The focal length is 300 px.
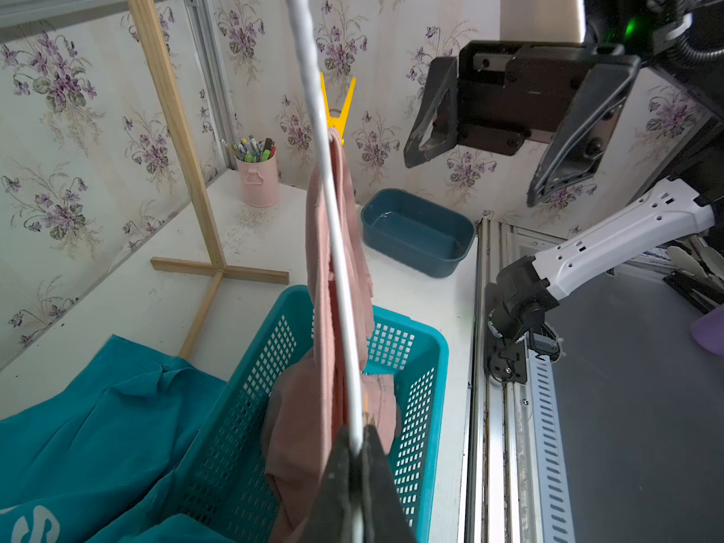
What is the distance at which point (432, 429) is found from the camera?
0.369 meters

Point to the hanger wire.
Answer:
(330, 188)

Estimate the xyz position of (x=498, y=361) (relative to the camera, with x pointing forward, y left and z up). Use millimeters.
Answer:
(536, -238, -146)

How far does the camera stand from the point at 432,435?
364mm

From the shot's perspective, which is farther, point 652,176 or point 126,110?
point 652,176

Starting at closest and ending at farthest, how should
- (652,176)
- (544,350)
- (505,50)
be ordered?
(505,50) → (544,350) → (652,176)

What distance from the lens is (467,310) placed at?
0.625m

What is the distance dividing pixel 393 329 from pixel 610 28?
1.222 ft

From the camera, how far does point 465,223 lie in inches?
27.63

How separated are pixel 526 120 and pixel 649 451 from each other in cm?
54.6

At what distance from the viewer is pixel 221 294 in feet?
1.920

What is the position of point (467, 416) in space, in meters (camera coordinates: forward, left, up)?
(0.492, -0.169, -0.217)

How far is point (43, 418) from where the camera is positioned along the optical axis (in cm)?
39.7

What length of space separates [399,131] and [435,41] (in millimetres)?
180

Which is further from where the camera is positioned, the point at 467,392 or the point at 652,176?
the point at 652,176

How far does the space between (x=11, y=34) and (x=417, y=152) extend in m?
0.603

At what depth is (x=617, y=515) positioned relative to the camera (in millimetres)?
421

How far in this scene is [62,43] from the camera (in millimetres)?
466
